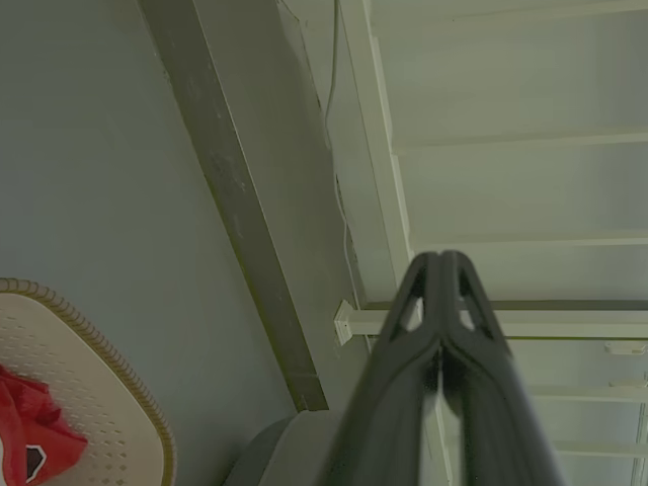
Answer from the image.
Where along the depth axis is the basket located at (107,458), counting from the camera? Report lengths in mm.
495
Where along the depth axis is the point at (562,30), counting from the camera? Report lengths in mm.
794
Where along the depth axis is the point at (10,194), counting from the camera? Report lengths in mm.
501
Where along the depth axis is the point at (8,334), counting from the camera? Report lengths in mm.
416
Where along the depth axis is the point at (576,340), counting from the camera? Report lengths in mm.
954
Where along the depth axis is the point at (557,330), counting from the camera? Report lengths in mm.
875
